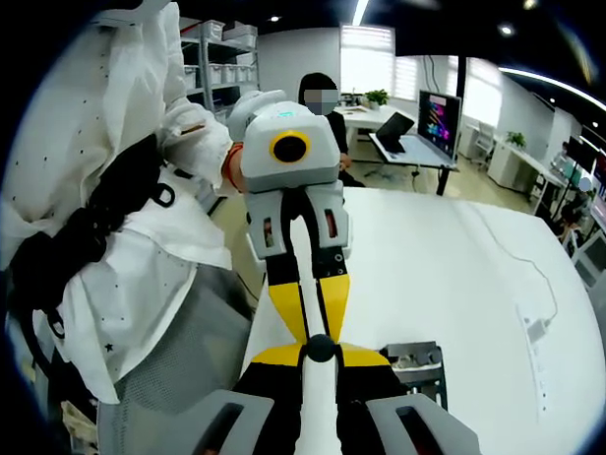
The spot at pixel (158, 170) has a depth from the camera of 0.211 m.
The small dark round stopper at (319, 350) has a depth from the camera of 0.109 m.
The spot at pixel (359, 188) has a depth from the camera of 0.637 m.
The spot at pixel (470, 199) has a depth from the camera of 1.948 m.
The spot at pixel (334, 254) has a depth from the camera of 0.146 m.
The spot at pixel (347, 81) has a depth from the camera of 3.318 m.
